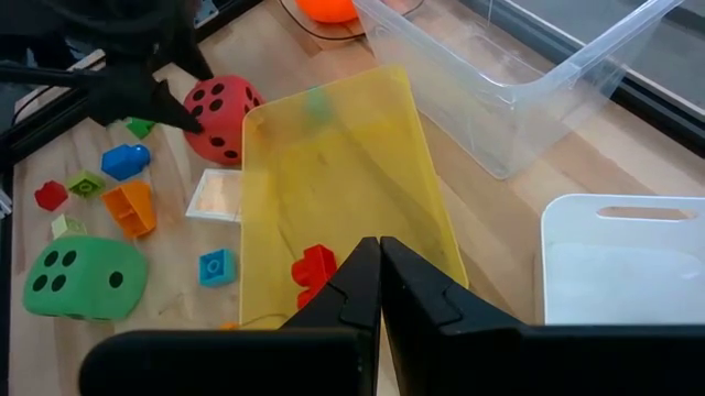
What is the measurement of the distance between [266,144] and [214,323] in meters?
0.210

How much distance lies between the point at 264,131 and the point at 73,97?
466mm

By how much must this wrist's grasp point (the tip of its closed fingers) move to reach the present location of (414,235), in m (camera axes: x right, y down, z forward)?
(0.053, 0.020, 0.254)

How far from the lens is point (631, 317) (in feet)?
0.913

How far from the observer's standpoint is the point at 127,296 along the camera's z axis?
401mm

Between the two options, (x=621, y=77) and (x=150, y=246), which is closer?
(x=621, y=77)

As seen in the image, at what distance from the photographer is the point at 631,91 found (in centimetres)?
34.8

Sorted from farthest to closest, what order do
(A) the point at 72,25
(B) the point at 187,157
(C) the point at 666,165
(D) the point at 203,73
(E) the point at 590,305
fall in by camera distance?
(B) the point at 187,157 → (D) the point at 203,73 → (C) the point at 666,165 → (E) the point at 590,305 → (A) the point at 72,25

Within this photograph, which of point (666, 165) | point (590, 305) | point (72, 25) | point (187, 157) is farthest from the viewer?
point (187, 157)

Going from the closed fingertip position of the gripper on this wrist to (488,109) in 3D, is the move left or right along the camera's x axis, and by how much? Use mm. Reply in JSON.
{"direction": "right", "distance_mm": 99}

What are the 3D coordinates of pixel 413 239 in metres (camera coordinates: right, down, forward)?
(0.063, 0.042, 0.361)

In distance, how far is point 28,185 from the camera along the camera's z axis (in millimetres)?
589

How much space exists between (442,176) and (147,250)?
37.2 centimetres

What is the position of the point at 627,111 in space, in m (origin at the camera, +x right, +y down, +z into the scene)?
(0.278, -0.087, 0.358)

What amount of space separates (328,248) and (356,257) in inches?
11.69

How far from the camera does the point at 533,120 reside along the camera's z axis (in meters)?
0.289

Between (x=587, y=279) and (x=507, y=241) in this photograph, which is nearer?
(x=587, y=279)

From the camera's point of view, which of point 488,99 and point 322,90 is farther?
point 322,90

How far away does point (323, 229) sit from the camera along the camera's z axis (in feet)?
1.296

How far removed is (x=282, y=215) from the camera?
419mm

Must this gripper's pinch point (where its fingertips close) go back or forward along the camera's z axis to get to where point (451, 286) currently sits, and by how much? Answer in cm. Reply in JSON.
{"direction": "back", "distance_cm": 3.6}

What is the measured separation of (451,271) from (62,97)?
0.739 metres

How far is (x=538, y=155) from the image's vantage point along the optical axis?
36.1 centimetres

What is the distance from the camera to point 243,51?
1.929ft

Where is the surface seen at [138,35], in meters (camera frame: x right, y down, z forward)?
(-0.193, -0.147, 0.322)

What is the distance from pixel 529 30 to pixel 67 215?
0.675 metres

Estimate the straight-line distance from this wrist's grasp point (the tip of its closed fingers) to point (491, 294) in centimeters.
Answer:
24.7
